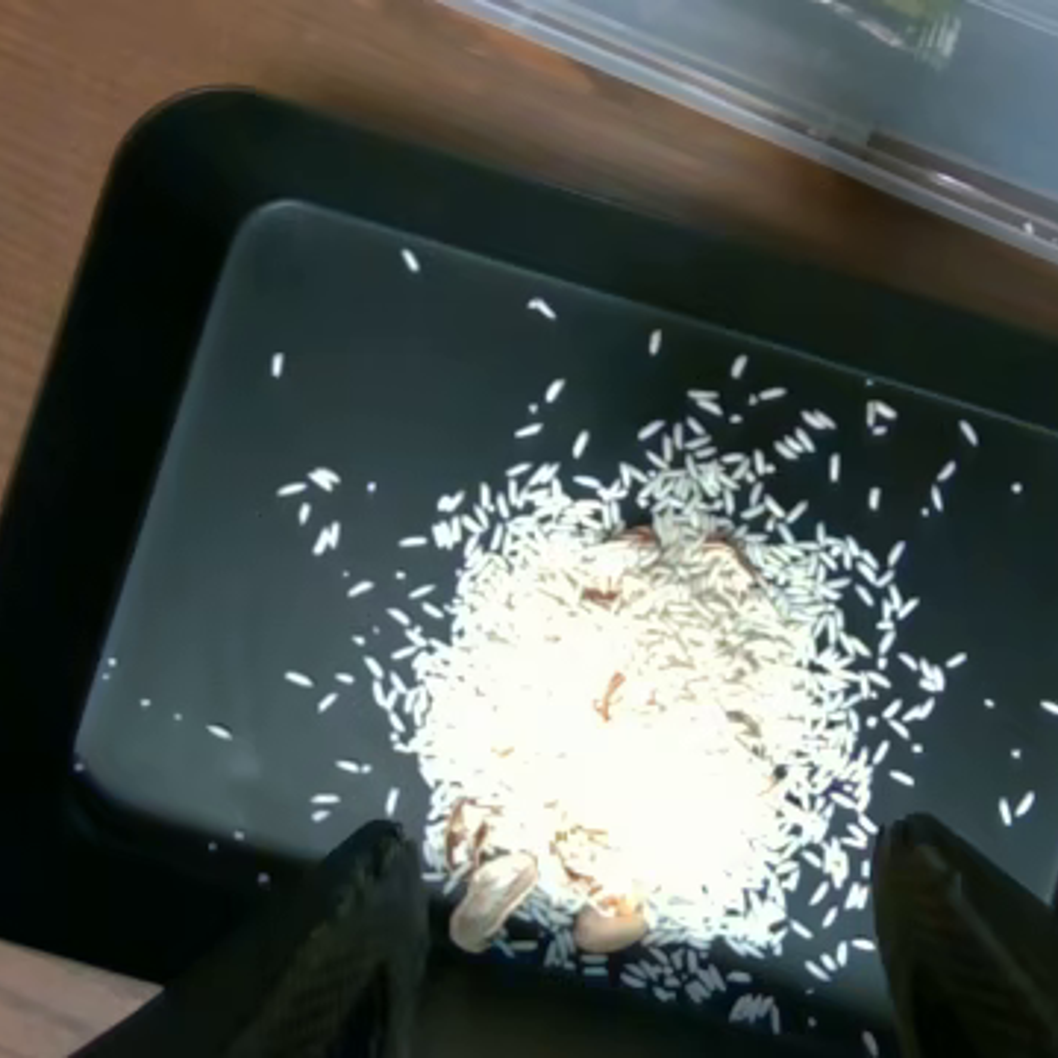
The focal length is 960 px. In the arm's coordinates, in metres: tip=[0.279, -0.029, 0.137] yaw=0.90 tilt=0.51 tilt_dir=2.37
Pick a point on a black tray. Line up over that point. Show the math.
Black tray: at (98, 821)
Where the gripper would land: (603, 696)
Offset right in the image ≈ -0.124 m
Offset up in the image ≈ -0.032 m
Image right, in the arm's axes = (cos(yaw), sin(yaw)) = (cos(0.90), sin(0.90)) = (0.622, 0.783)
Image up, in the arm's axes = (-sin(yaw), cos(yaw)) = (-0.783, 0.622)
Move = offset right * image right + offset up * image up = -0.124 * (0.622, 0.783) + (-0.032) * (-0.783, 0.622) = (-0.052, -0.117) m
Goal = tip + move = (0.279, -0.029) + (-0.052, -0.117) = (0.227, -0.146) m
Distance to move = sqrt((-0.052)^2 + (-0.117)^2) = 0.128 m
Lined up to begin with (within 0.02 m)? 0.128 >= 0.02, so no
